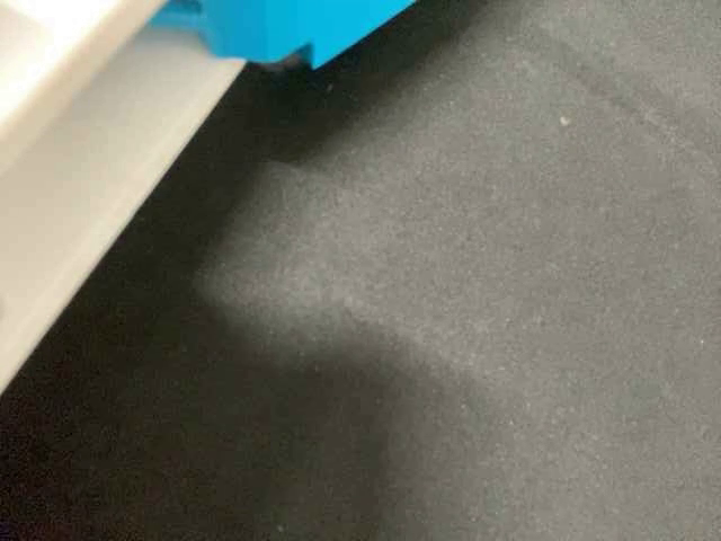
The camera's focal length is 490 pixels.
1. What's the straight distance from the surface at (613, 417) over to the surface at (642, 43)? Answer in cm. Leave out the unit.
13.6
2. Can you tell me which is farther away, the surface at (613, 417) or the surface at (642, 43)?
surface at (642, 43)
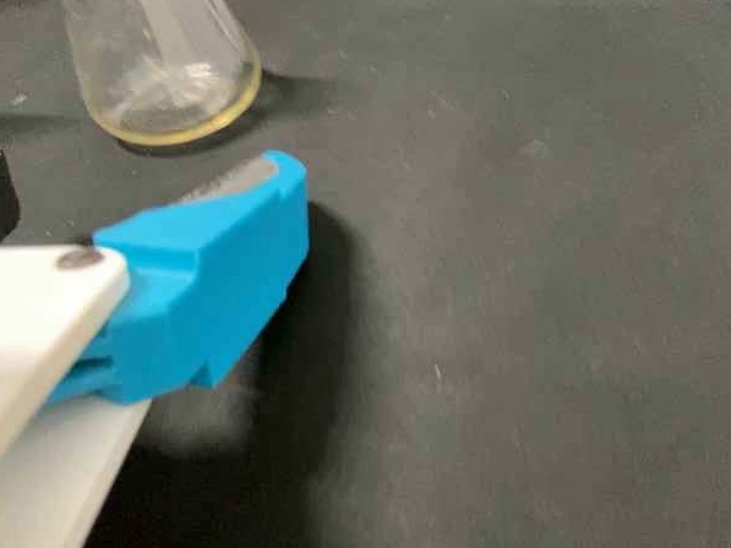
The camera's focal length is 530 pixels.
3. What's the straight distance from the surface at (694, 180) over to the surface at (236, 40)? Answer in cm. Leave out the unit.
20.0
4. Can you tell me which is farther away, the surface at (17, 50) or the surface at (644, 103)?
surface at (17, 50)
